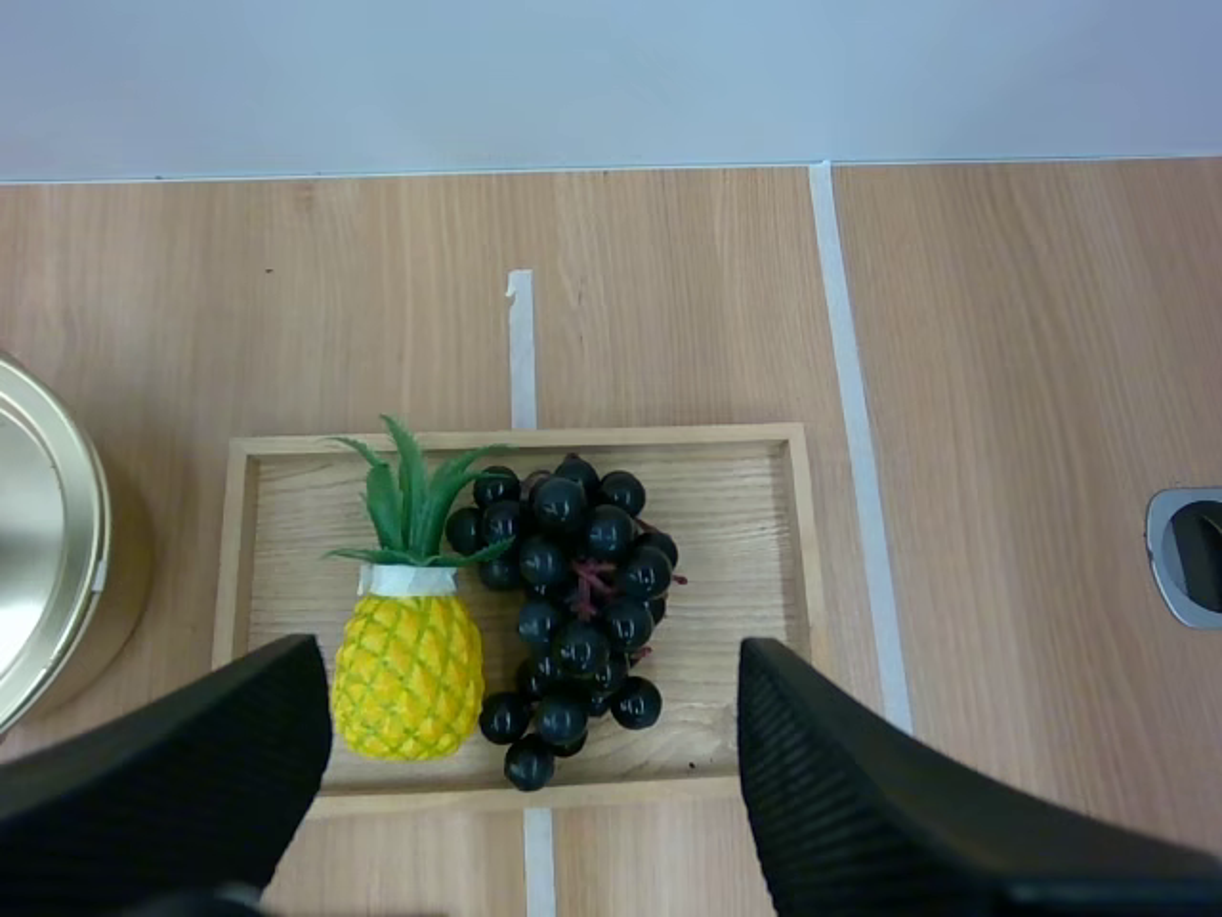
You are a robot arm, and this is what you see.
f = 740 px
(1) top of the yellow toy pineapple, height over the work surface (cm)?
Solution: around 6.6 cm
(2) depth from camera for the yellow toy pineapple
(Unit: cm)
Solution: around 27.0 cm
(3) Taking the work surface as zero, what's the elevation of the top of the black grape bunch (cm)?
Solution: around 7.1 cm
